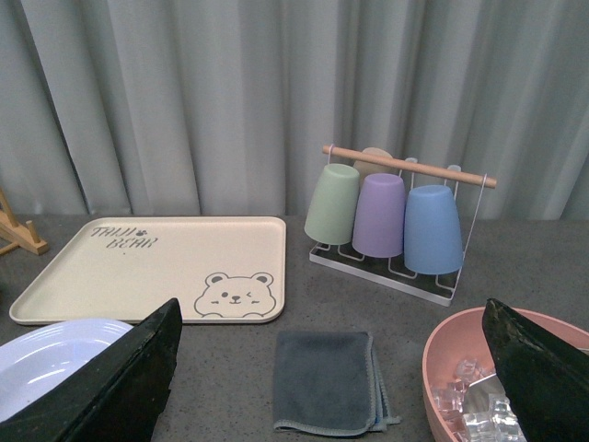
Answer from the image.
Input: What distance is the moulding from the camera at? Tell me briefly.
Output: I can't spot any moulding.
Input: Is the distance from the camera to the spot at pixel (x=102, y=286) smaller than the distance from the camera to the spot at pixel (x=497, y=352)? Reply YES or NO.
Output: NO
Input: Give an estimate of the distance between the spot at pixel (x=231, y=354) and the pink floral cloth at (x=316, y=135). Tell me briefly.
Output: I can't find the pink floral cloth in this picture.
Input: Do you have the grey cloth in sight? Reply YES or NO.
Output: YES
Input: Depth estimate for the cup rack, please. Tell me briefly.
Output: 50.3 centimetres or so.
